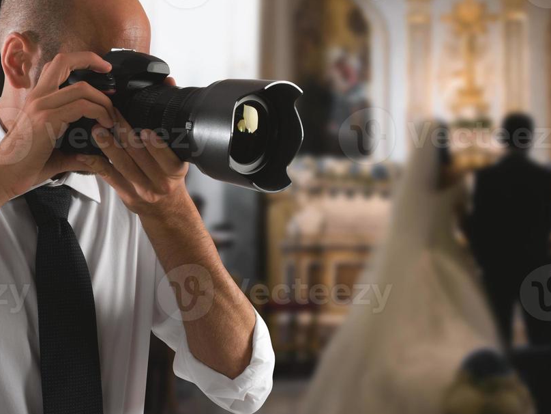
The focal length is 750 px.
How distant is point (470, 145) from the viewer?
13.3 ft

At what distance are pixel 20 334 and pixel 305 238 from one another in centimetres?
300

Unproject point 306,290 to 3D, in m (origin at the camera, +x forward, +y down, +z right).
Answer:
(4.00, 0.44, 0.16)

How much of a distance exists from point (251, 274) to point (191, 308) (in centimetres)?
283

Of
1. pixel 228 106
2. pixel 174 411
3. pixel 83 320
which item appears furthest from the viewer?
pixel 174 411

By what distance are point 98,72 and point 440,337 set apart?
3154 mm

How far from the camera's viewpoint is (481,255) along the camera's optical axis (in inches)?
156

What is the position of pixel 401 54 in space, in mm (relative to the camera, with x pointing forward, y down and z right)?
(4298, -869, 722)

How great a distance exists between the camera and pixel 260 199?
4.00m

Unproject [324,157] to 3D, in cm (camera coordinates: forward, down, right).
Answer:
(416, -27, 27)

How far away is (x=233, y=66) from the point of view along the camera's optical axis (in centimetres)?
400

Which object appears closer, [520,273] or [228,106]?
[228,106]

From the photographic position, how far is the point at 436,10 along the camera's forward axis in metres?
4.30

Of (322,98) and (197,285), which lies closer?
(197,285)

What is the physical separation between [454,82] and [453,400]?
1.68 metres

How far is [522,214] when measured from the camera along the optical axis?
3988mm

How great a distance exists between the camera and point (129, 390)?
1.19m

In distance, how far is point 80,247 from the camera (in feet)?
3.82

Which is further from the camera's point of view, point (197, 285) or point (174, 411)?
point (174, 411)

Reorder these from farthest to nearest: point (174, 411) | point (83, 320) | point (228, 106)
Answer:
point (174, 411)
point (83, 320)
point (228, 106)

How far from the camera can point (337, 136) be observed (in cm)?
422

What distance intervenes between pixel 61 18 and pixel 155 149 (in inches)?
12.1

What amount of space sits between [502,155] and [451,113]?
34 cm
